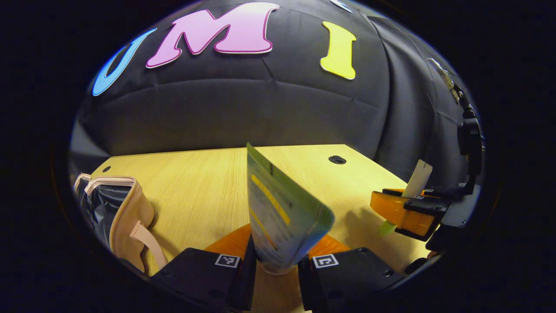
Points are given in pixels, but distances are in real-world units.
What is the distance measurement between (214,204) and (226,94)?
0.994 ft

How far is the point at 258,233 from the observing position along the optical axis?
0.082m

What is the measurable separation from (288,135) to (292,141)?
0.029m

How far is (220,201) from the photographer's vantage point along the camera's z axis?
218 millimetres

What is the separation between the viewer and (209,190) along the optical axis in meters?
0.238

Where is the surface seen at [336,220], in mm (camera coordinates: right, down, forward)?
(94, 111, 186)

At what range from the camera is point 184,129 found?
0.345m

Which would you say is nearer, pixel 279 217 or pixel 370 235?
pixel 279 217

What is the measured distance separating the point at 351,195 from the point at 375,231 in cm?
10.1

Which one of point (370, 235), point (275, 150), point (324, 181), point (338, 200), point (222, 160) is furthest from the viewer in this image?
point (275, 150)

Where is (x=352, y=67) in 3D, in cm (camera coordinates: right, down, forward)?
(26.1, -36.2, 32.8)

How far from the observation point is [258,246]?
83mm

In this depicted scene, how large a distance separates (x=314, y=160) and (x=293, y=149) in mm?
87

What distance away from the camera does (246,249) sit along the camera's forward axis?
0.080 meters

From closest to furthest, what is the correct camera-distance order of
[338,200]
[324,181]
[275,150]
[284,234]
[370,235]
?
[284,234] → [370,235] → [338,200] → [324,181] → [275,150]

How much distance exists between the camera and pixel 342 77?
346mm

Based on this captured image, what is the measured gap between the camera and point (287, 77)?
12.62 inches

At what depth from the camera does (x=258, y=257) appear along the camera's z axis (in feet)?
0.273

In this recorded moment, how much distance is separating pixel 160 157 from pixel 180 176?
18.6cm

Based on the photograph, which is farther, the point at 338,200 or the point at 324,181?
the point at 324,181

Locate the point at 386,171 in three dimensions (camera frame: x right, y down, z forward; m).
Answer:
(0.327, 0.044, 0.322)

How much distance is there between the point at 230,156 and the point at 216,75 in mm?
259

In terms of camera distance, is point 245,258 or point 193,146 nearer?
point 245,258
